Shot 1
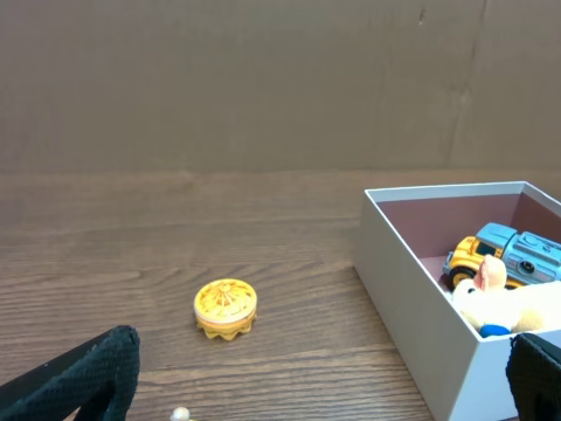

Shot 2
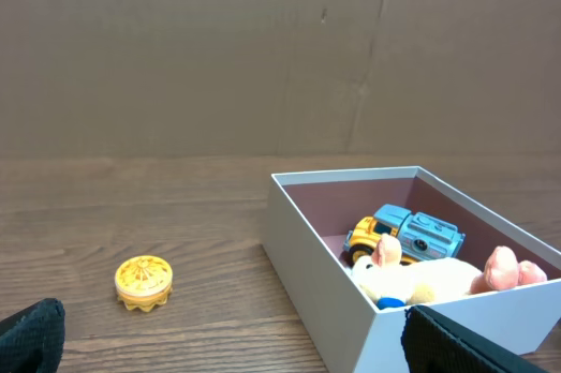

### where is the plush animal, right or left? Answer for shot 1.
right

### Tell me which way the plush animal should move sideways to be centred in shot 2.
left

